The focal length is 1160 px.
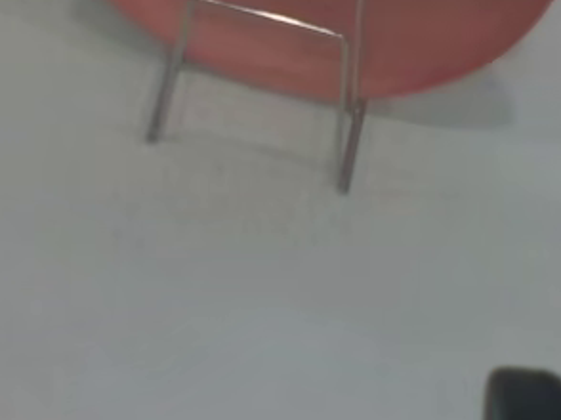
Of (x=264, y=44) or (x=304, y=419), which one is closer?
(x=304, y=419)

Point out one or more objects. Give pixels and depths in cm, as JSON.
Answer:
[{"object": "rack", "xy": [271, 18], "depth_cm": 50.3}]

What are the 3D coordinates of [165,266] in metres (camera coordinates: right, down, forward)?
(-0.047, 0.023, 0.472)

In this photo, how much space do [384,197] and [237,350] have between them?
0.094m

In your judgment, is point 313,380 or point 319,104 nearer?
point 313,380

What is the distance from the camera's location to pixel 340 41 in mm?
502

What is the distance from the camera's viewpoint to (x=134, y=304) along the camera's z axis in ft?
1.521

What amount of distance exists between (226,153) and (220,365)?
96 mm

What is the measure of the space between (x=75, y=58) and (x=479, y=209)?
19.0cm

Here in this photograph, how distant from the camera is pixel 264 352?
0.459 meters

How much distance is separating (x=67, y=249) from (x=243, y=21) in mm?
126

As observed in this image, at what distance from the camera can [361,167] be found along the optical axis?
0.502m

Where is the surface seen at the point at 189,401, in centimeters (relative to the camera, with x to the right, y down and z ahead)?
(-3.5, 7.3, 44.7)

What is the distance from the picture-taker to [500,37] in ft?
1.510

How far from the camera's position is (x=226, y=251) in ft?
1.568

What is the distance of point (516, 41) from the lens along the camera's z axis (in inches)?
17.84

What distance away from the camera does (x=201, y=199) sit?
0.488 m
